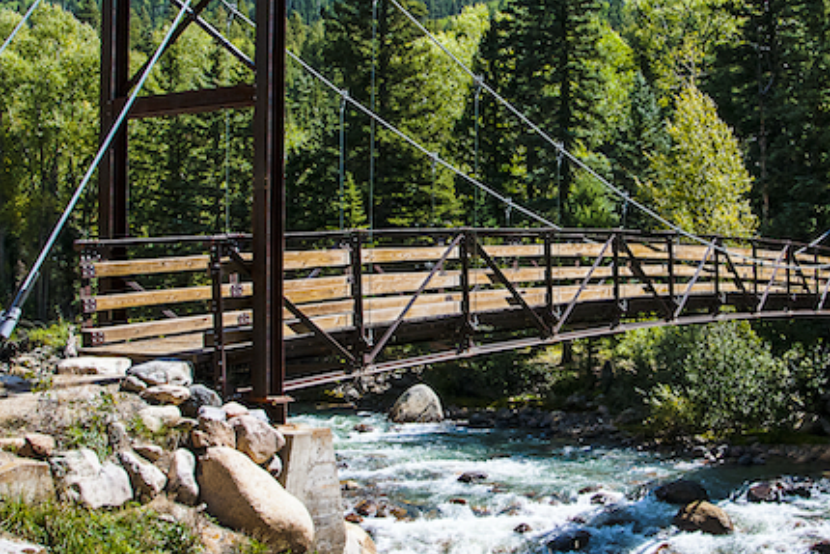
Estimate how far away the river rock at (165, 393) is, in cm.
635.9
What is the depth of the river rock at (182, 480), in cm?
573.0
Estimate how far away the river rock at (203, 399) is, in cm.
655.5
